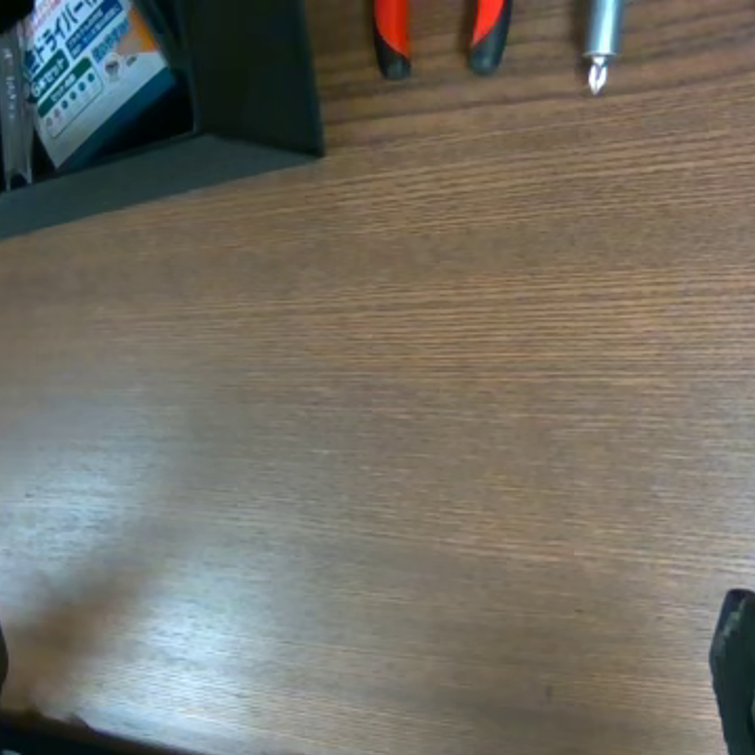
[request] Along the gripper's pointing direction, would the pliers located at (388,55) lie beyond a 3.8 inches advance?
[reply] Yes.
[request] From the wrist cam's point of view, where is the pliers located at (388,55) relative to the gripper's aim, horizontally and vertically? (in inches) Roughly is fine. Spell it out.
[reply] Right by zero inches, up by three inches.
